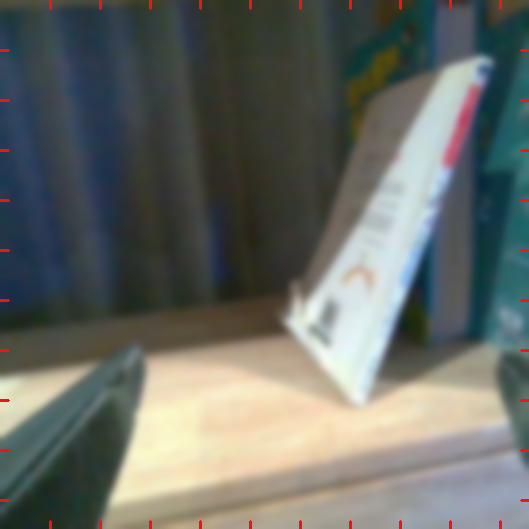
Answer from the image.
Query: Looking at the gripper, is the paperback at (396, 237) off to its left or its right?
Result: Right
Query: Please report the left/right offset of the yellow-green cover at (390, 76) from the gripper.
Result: 79 mm right
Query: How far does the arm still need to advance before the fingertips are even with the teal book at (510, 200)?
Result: 189 mm
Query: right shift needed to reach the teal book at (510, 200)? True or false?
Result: True
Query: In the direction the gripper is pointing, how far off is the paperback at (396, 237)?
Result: 158 mm
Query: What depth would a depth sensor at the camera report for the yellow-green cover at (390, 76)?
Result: 344 mm
